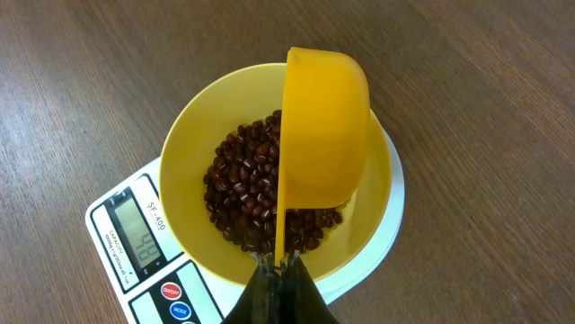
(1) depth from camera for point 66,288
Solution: 22.1 cm
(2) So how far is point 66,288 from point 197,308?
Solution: 11.3 cm
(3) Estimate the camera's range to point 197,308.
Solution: 19.1 cm
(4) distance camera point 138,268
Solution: 20.4 cm
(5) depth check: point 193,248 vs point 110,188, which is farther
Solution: Point 110,188
